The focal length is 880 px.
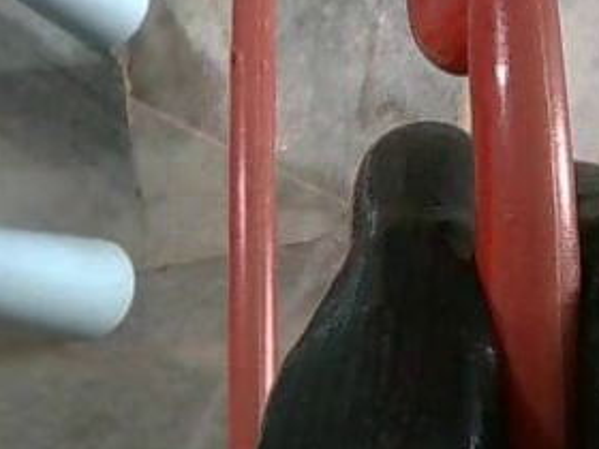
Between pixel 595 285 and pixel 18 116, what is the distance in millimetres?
845

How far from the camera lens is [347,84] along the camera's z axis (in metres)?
0.745

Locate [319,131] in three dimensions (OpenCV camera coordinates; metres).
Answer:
(0.019, -0.080, 0.748)

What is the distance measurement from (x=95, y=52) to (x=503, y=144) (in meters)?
0.811

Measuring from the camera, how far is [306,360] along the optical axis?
0.065 meters

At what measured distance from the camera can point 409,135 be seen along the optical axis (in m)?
0.089

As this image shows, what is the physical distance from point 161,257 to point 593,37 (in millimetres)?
415

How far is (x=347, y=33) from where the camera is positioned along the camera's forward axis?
752 mm

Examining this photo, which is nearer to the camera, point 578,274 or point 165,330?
point 578,274

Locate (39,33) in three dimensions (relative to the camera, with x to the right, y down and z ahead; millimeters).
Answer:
(-245, -184, 859)

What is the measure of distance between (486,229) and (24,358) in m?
0.799

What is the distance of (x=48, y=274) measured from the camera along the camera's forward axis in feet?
2.252

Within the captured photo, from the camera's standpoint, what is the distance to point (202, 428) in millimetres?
749

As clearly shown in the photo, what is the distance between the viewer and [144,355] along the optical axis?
2.545 feet

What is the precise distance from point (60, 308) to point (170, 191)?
0.457ft

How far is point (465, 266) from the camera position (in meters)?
0.067

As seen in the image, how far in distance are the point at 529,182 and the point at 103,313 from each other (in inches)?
27.98

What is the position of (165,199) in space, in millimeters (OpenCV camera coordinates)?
(-114, -23, 789)

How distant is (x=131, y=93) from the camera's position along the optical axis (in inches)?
32.13
